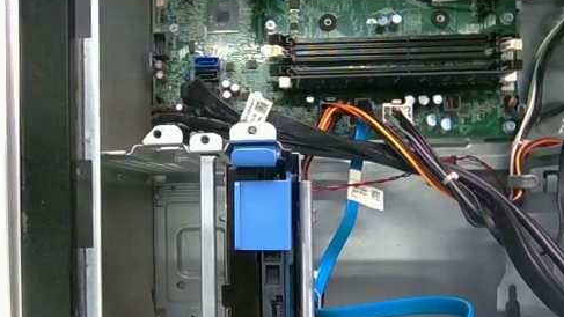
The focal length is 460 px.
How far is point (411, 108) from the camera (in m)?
0.285
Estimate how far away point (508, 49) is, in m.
0.289
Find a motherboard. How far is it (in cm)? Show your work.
Position in the image: (309, 10)
Endpoints: (155, 26), (517, 26)
Size in the image = 517 - 155 = 362 px
True size ~ 24.5 cm
Distance = focal length * true size / size in the image = 460 * 24.5 / 362 = 31.1 cm
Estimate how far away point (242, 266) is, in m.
0.178
